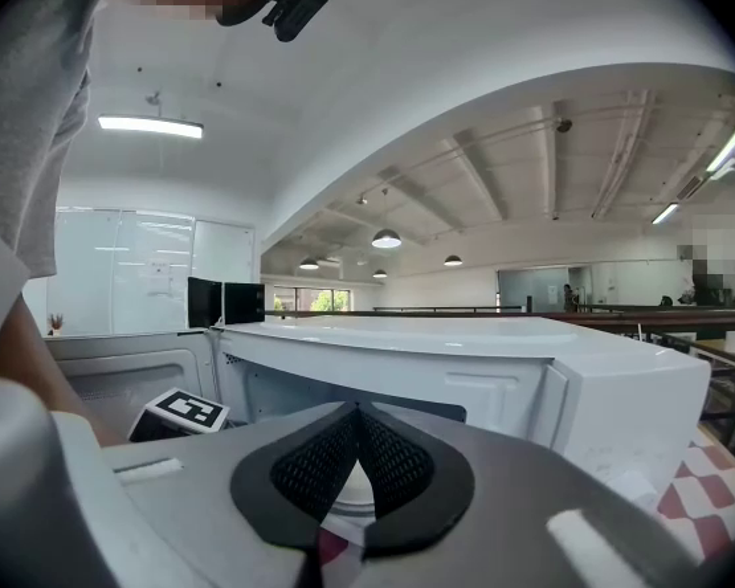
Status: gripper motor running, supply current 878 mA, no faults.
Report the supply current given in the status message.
The supply current is 878 mA.
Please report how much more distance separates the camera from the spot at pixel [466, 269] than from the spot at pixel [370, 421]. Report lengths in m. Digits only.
4.65
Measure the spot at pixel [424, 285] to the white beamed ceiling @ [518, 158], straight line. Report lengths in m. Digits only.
3.50
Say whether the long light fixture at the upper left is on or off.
The long light fixture at the upper left is on.
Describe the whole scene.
A gripper with black, perforated fingers is in front of a white, box-like appliance in a bright indoor space with white walls. A person's arm and grey clothing are on the left, next to a block with a black-and-white marker on it. Behind the appliance, dome-shaped lamps hang from a white ceiling with beams, and a red-and-white checked surface shows at the lower right.
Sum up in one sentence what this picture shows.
It is a wide-angle view from a gripper with black fingers, facing a white appliance in a large white room, with a person close by on the left.
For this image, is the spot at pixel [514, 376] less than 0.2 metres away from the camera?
yep
